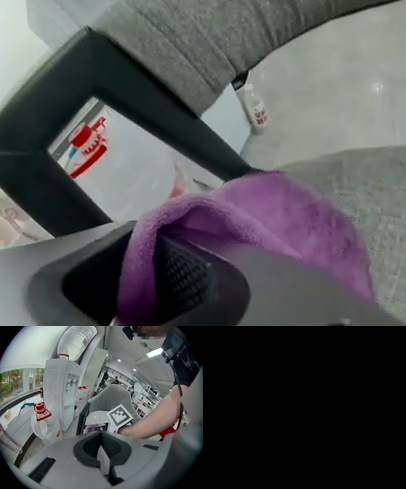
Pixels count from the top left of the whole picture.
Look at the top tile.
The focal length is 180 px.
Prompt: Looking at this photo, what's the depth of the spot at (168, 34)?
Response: 10.8 centimeters.

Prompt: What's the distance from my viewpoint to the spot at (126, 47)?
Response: 9.7 centimeters.

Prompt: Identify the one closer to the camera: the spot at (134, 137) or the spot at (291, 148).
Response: The spot at (134, 137).

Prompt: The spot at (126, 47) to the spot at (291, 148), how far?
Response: 70.7 centimeters.

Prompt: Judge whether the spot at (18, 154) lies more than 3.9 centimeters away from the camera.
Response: Yes.

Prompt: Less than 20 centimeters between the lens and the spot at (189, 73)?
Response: Yes.

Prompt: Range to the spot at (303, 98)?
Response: 77.6 centimeters.

